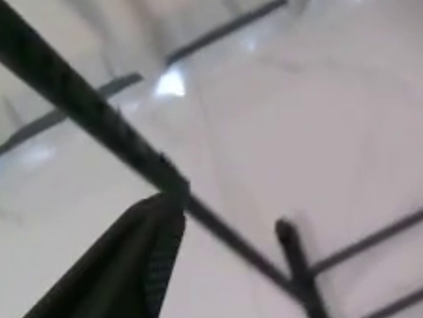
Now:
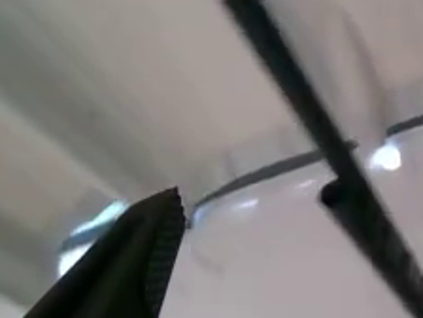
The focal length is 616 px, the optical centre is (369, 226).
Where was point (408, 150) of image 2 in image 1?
[191, 74]
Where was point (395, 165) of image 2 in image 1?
[181, 91]
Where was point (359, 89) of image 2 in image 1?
[128, 18]
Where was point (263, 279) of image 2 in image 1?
[64, 217]
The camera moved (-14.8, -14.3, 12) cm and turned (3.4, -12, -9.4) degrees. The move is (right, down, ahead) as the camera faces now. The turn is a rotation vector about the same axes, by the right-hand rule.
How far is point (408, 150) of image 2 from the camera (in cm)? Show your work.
Same point in image 1: (191, 74)
Lens distortion: small
Without the rotation = (191, 74) rotated by (-3.4, 12, 9.4) degrees = (348, 101)
Disparity in x = 348 - 408 = -60 px
Pixels from centre = 348 - 369 = -21 px
Depth = (focal length * move right - pixels from centre * move ahead) / disparity = (616 * (-14.8) - (-21) * 12) / (-60) = (-9116.8 - (-252)) / (-60) = -8864.8 / (-60) = 147.7 cm
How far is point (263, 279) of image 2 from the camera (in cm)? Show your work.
Same point in image 1: (64, 217)
Lens distortion: small
Without the rotation = (64, 217) rotated by (-3.4, 12, 9.4) degrees = (213, 217)
Disparity in y = 217 - 279 = -62 px
Pixels from centre = 217 - 226 = -9 px
Depth = (focal length * move down - pixels from centre * move ahead) / disparity = (616 * (-14.3) - (-9) * 12) / (-62) = (-8808.8 - (-108)) / (-62) = -8700.8 / (-62) = 140.3 cm
